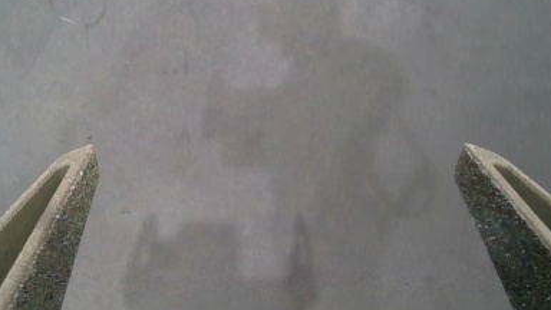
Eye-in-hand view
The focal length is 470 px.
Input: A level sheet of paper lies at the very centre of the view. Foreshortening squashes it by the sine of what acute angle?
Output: 79°.
